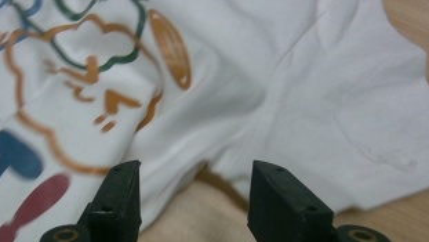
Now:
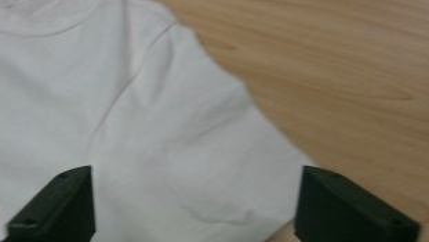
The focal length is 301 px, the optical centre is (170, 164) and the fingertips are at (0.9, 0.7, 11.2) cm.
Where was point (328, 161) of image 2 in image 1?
out of view
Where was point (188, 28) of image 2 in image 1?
out of view
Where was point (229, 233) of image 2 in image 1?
[392, 174]
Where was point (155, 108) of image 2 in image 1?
[334, 53]
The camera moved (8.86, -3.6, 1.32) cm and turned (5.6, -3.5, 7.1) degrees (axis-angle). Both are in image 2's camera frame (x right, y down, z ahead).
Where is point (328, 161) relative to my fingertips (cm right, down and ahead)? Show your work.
In image 1: out of view, so can't triangulate
Depth ≈ 14.5 cm
Right of the camera = (x - centre x) × depth / focal length = (328 - 170) × 14.5 / 301 = 7.6 cm
Down from the camera = (y - centre y) × depth / focal length = (161 - 164) × 14.5 / 301 = -0.1 cm
Offset = (right, down, depth) - fingertips = (7.6, -0.1, 14.5) - (0.9, 0.7, 11.2) = (6.7, -0.8, 3.3) cm
Between the fingers? no
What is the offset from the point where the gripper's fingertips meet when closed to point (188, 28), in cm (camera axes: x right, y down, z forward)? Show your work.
In image 1: out of view, so can't triangulate
Depth ≈ 19.3 cm
Right of the camera = (x - centre x) × depth / focal length = (188 - 170) × 19.3 / 301 = 1.2 cm
Down from the camera = (y - centre y) × depth / focal length = (28 - 164) × 19.3 / 301 = -8.7 cm
Offset = (right, down, depth) - fingertips = (1.2, -8.7, 19.3) - (0.9, 0.7, 11.2) = (0.3, -9.4, 8.1) cm
Between the fingers? no
